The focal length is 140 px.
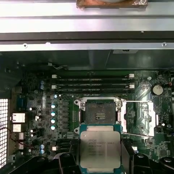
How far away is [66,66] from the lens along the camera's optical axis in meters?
0.27

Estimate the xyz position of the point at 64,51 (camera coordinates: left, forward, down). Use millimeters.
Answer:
(23, 148, -36)

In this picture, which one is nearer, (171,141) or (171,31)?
(171,31)

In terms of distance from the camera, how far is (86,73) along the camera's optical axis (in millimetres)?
290

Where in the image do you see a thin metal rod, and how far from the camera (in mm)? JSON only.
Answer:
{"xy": [137, 134], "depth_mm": 274}

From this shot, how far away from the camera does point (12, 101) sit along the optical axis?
26.7 cm

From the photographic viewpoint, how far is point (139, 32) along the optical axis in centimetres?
13.9

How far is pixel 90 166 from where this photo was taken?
0.15 metres

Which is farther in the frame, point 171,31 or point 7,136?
point 7,136

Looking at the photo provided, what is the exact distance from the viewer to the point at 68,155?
4.23 inches

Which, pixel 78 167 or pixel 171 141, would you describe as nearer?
pixel 78 167

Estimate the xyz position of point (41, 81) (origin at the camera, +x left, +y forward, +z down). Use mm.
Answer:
(89, 286, -12)

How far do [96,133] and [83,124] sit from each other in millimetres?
17

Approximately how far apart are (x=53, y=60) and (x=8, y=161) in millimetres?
193

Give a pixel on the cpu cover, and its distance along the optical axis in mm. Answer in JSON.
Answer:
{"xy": [138, 118], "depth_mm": 279}

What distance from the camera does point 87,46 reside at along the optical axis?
142 mm

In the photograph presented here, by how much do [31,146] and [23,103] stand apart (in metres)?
0.08

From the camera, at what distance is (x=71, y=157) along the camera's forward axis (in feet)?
0.35

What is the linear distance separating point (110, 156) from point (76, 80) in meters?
0.17
